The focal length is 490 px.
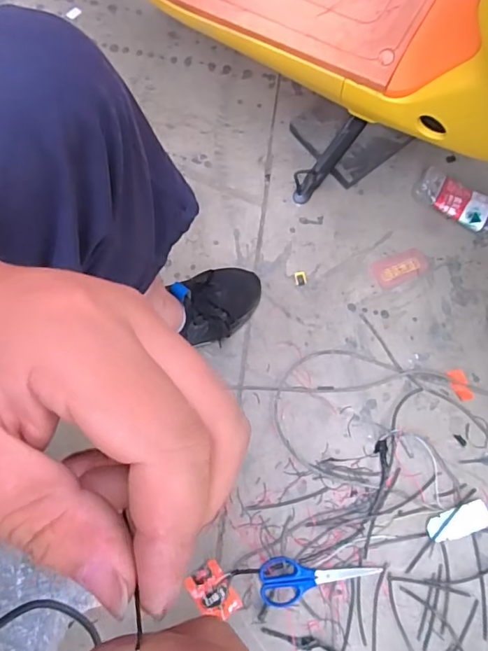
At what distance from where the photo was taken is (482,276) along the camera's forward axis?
2.680ft

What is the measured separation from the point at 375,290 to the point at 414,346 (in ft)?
0.354

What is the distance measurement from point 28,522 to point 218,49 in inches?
37.96

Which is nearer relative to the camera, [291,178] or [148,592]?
[148,592]

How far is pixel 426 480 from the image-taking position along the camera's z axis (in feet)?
2.337

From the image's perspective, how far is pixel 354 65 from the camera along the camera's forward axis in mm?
631

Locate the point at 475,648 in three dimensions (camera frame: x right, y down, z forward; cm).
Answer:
(30.6, 42.7, 65.0)

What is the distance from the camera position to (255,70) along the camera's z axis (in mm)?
901

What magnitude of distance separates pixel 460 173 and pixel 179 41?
574 millimetres

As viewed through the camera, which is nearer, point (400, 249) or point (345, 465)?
point (345, 465)

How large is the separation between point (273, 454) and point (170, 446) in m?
0.629

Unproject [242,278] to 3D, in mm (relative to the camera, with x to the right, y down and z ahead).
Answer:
(-3, -72, 753)

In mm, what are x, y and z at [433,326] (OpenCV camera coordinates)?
(303, 2, 785)

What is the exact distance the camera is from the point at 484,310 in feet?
2.612

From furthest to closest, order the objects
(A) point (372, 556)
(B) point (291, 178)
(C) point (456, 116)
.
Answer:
(B) point (291, 178) > (A) point (372, 556) > (C) point (456, 116)

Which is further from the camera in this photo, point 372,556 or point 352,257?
point 352,257

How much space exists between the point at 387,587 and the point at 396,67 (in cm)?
68.5

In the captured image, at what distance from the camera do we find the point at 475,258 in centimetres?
82.3

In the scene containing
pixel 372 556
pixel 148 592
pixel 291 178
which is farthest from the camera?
pixel 291 178

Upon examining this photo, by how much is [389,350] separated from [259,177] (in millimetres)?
366

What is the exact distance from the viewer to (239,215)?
0.827m

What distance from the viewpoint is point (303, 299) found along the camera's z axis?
2.571 ft

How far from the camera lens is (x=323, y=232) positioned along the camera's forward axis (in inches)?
32.63
